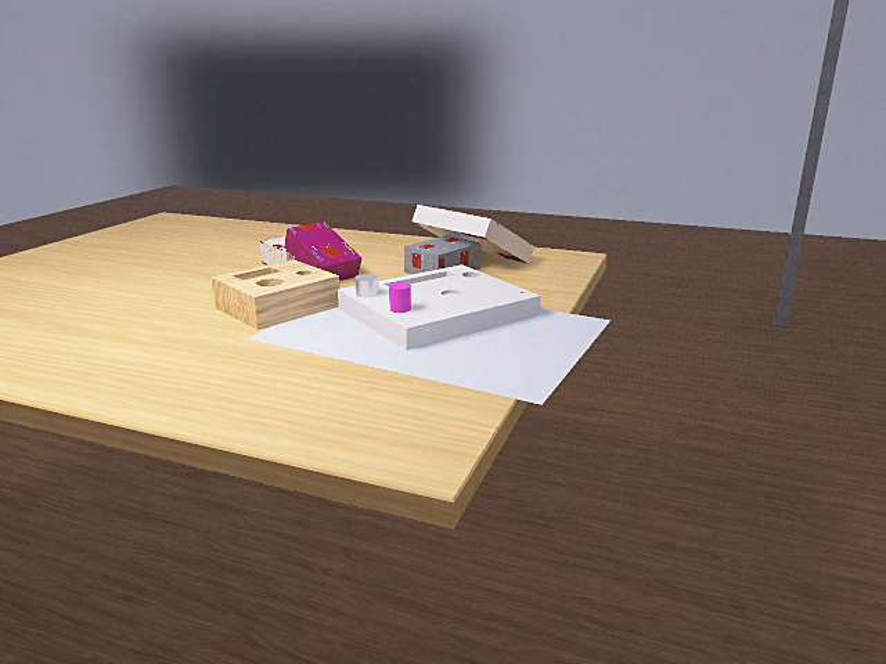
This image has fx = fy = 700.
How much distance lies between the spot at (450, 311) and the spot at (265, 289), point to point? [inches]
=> Roughly 9.7 inches
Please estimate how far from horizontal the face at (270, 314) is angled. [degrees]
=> Roughly 90 deg
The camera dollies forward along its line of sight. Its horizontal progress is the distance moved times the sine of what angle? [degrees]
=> Roughly 68 deg
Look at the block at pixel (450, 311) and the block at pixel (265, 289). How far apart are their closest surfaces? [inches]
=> Roughly 0.2 inches
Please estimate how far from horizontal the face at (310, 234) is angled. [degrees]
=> Roughly 23 deg
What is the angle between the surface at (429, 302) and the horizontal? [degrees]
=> Roughly 0 deg
